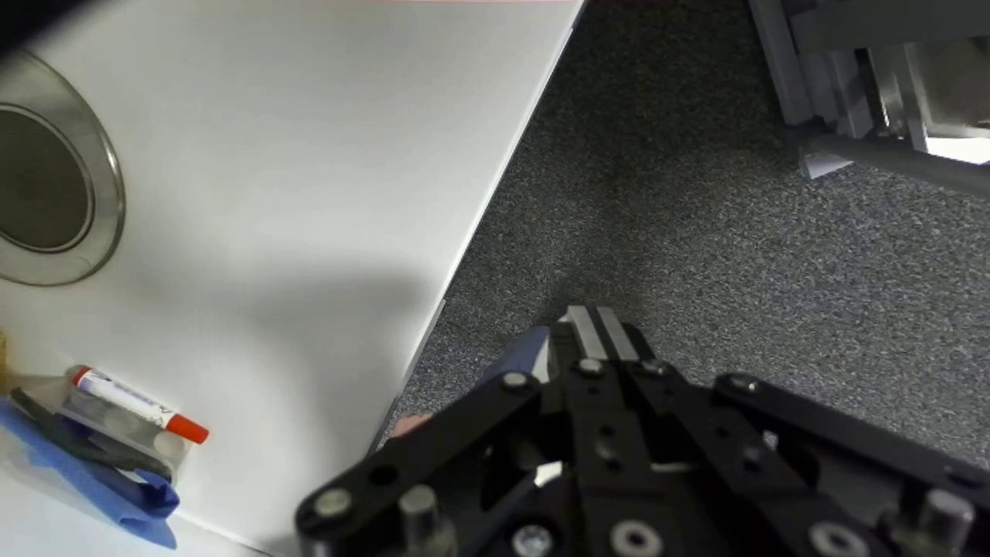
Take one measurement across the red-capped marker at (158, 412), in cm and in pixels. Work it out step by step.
Physical size ≈ 13.7 cm
Edges: (75, 373), (207, 435)
Apparent size = √((207 − 75)² + (435 − 373)²) = 146 px
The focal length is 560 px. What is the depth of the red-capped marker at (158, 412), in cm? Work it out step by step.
Distance from the camera = focal length × physical size ÷ apparent size = 560 × 13.7 ÷ 146 = 52.5 cm
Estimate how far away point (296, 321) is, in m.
0.515
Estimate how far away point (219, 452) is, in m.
0.579
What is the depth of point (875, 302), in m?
1.447
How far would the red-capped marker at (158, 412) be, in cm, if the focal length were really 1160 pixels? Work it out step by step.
Distance from the camera = focal length × physical size ÷ apparent size = 1160 × 13.7 ÷ 146 = 108.8 cm
